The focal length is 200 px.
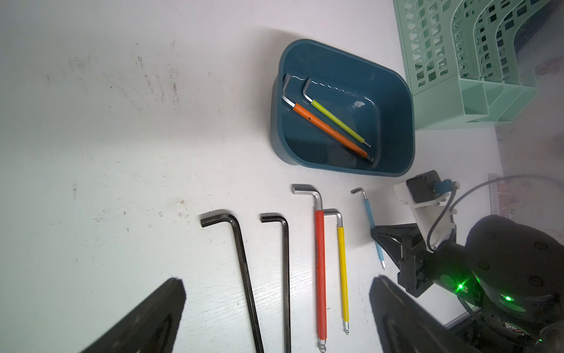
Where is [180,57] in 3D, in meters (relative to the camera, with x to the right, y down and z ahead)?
(-0.134, -0.149, 0.270)

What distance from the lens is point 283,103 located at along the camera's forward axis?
1.039 ft

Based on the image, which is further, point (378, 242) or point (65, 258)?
point (378, 242)

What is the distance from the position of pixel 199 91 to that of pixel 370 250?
372mm

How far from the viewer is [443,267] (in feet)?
0.84

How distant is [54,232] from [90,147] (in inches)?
3.60

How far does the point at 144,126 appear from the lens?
0.25 meters

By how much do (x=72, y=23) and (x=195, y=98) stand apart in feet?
0.49

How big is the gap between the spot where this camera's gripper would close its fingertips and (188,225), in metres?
0.20

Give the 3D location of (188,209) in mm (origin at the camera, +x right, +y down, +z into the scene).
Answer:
(-117, 44, 256)

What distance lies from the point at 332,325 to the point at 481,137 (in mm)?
593

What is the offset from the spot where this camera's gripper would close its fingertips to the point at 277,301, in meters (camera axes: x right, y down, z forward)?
(-0.002, 0.123, 0.191)

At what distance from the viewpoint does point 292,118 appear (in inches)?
12.61

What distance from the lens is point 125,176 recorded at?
0.23 m

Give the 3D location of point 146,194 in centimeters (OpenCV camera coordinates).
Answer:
(-16.1, 2.3, 24.1)

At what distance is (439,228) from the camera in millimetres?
256

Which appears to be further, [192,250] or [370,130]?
[370,130]

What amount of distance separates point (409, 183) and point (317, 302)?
0.21m

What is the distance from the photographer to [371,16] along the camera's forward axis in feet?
1.37

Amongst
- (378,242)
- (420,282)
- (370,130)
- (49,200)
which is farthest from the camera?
(370,130)

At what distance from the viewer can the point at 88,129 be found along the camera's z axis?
0.23 metres

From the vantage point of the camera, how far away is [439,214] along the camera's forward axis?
257 millimetres

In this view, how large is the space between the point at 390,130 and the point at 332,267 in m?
0.25

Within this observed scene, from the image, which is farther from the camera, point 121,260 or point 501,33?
point 501,33

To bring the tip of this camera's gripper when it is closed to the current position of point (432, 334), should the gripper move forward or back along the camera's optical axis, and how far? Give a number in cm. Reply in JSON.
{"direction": "back", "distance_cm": 3.4}

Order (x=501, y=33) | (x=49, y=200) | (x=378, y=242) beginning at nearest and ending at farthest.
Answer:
(x=49, y=200) < (x=378, y=242) < (x=501, y=33)

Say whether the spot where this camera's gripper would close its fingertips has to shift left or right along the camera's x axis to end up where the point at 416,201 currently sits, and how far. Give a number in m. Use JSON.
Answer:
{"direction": "right", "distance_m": 0.185}
